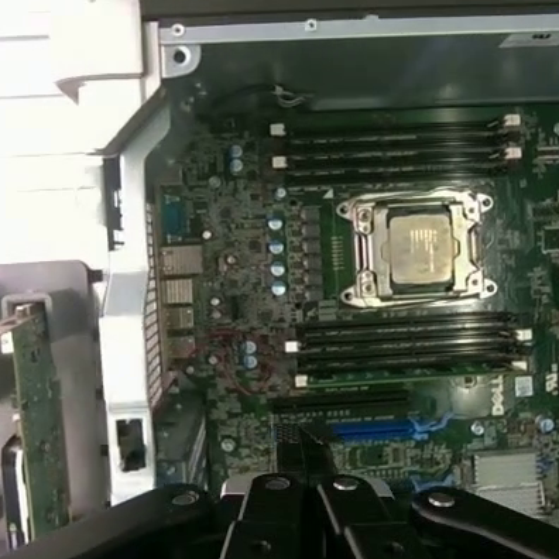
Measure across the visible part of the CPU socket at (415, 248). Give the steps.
Actual size ≈ 8.0 cm
Opposite edges: (354, 250), (478, 246)
Apparent size = sqrt((478 - 354)^2 + (250 - 246)^2) = 124 px
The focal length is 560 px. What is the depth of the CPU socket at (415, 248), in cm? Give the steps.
Distance from the camera = focal length * actual size / apparent size = 560 * 8.0 / 124 = 36.1 cm
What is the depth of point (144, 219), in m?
0.22
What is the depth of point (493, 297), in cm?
36.2
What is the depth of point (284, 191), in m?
0.35
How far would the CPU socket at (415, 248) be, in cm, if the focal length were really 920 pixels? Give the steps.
Distance from the camera = focal length * actual size / apparent size = 920 * 8.0 / 124 = 59.4 cm
